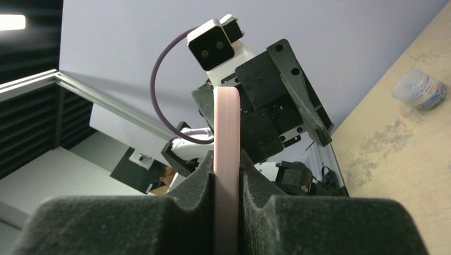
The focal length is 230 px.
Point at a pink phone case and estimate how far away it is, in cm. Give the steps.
Location: (226, 161)
Endpoints: (214, 170), (239, 170)
Size in pixels = 239 − 214 = 25 px
True size ≈ 1.1 cm
Distance from the camera = focal length × true size ÷ size in pixels = 230 × 1.1 ÷ 25 = 10.1 cm
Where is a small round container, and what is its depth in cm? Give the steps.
Location: (418, 90)
Endpoints: (412, 106), (427, 75)
Size in pixels = √((427 − 412)² + (106 − 75)²) = 34 px
True size ≈ 5.5 cm
Distance from the camera = focal length × true size ÷ size in pixels = 230 × 5.5 ÷ 34 = 37.2 cm
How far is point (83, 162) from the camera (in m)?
3.08
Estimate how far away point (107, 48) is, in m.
0.76
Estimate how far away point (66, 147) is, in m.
3.26
